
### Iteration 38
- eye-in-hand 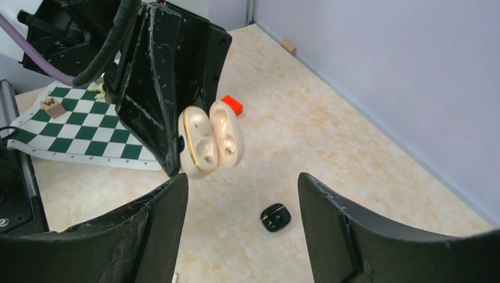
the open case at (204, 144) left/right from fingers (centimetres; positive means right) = -3.0

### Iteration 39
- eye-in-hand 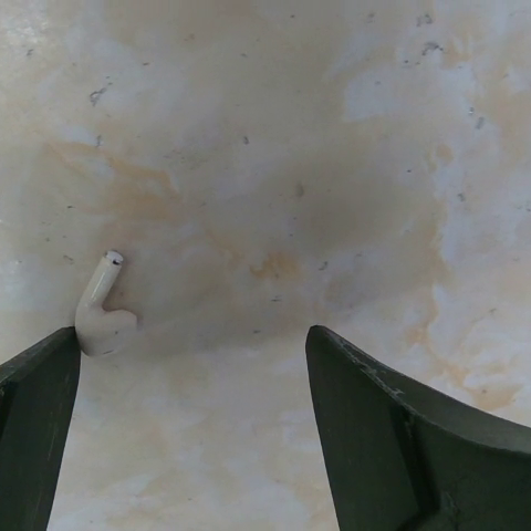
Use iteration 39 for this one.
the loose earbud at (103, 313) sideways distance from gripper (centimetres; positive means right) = -2.8
